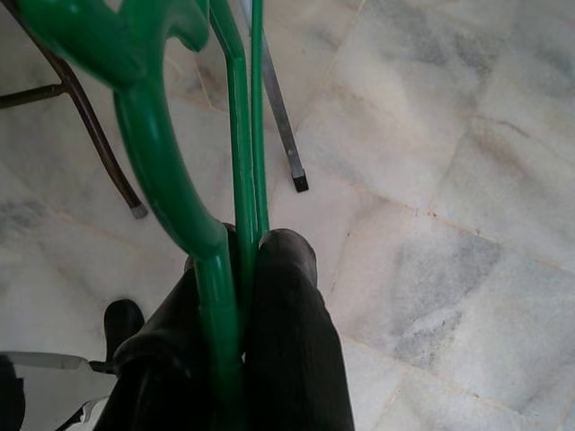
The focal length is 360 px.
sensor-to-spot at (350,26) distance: 65 centimeters
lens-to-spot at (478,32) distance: 63 centimeters
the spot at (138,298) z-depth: 62 centimeters
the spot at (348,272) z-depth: 61 centimeters
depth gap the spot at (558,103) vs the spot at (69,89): 9 centimeters
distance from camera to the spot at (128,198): 60 centimeters
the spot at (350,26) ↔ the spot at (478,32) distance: 23 centimeters
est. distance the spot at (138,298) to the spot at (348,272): 37 centimeters
